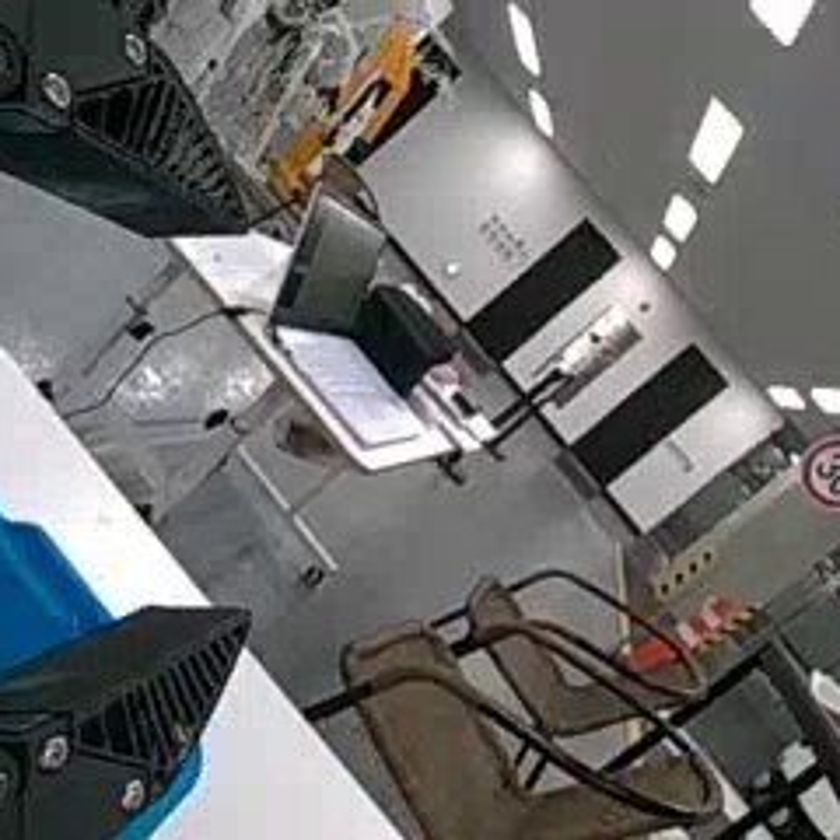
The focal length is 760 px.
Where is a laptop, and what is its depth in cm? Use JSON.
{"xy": [341, 239], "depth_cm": 131.0}
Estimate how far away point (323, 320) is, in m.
1.33
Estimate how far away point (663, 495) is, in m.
9.31
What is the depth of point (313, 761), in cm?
45.6
